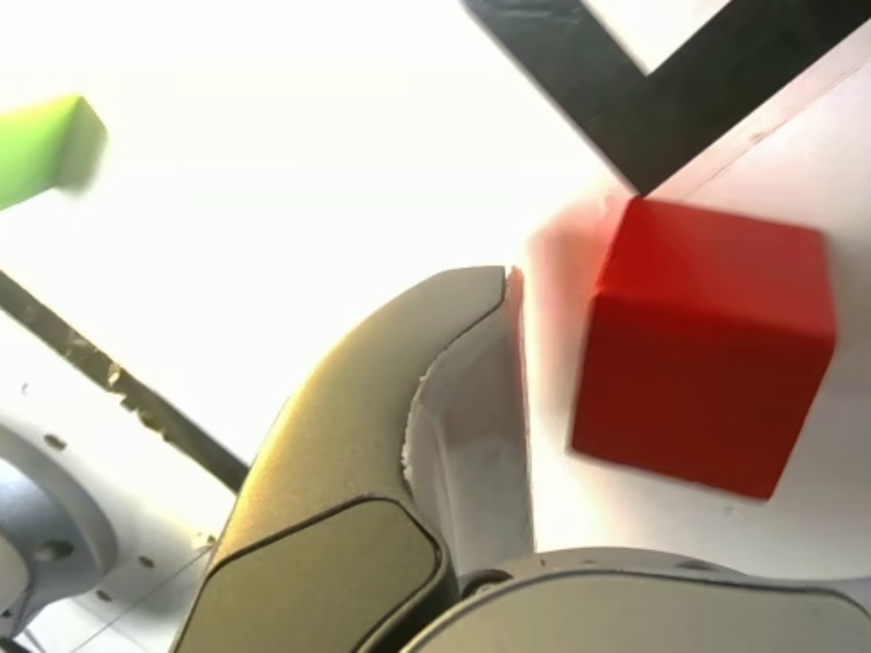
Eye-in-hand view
* **the red cube at (707, 350) width (real) (cm):** 3.9
* **closest to lens, the red cube at (707, 350) or the green cube at (13, 161):** red cube
